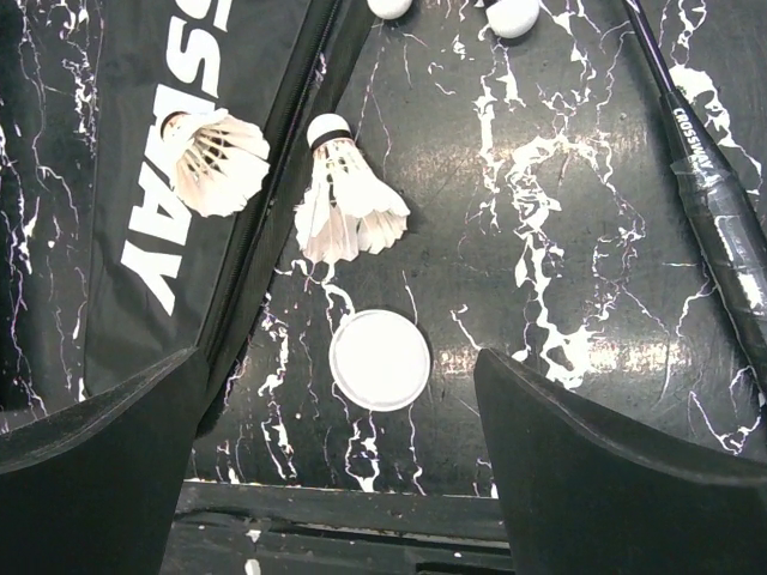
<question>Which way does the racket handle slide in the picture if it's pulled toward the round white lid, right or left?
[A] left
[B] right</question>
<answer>A</answer>
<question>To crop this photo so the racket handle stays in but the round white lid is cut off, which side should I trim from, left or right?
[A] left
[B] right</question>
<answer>A</answer>
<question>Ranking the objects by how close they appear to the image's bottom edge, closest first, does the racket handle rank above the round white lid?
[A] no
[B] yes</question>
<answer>A</answer>
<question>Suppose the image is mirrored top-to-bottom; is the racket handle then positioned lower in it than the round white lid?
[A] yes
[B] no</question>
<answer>A</answer>
